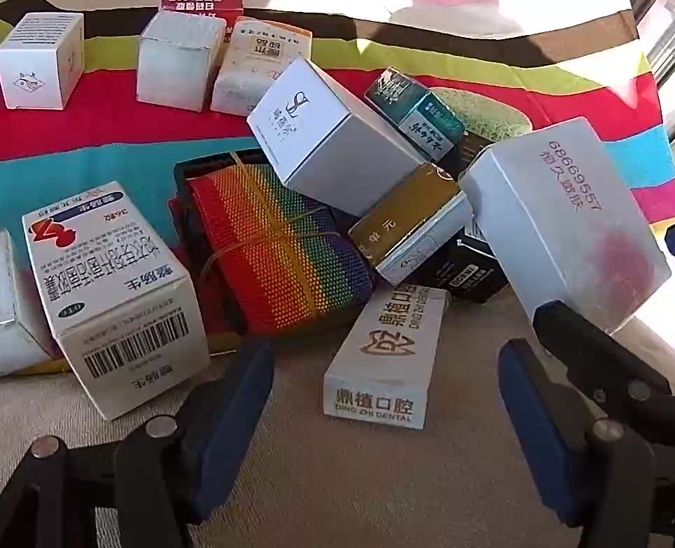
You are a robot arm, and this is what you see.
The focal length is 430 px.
Taking depth into account, what's the distance between the spot seen at (x=367, y=528) and the surface at (x=192, y=86)?
19.9 cm.
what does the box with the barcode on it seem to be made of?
thin cardboard
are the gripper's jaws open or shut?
open
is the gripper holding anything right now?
no, nothing between its fingers
Kindly provide the distance between the surface at (x=513, y=99) and the surface at (x=236, y=526).
36.7 cm.
What depth does the camera see the spot seen at (x=367, y=528) at?
11.9 cm.
